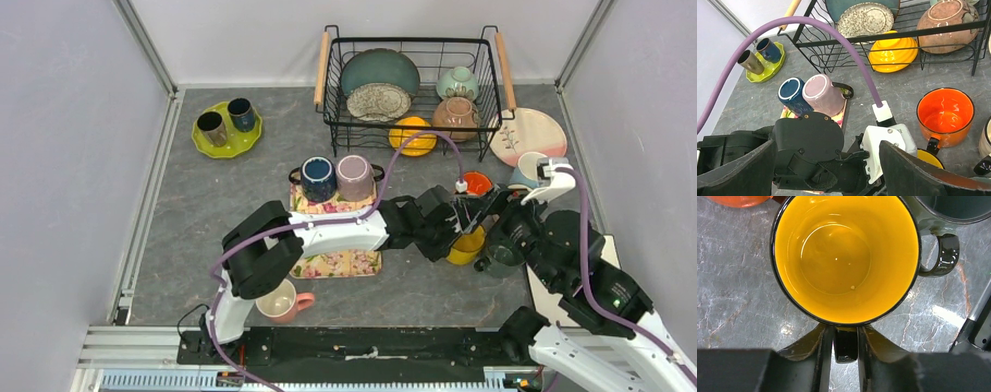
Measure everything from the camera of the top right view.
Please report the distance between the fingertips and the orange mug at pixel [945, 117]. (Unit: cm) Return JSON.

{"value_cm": 33.7}

